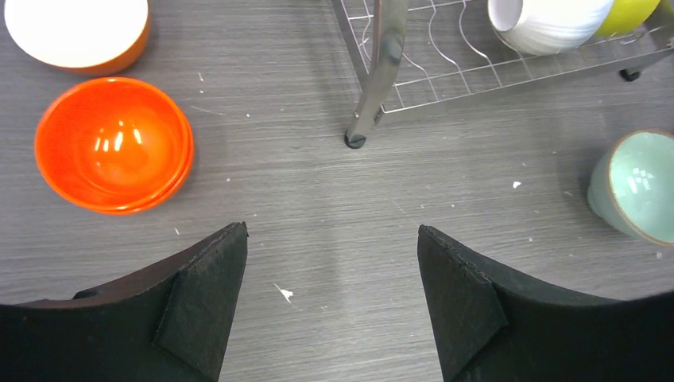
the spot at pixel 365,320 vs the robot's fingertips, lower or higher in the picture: lower
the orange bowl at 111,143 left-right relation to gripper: left
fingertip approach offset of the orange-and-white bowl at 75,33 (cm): 23
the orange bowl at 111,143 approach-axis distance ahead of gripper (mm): 140
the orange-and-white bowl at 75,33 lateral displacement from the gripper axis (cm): left 24
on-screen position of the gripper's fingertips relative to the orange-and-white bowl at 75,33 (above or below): below
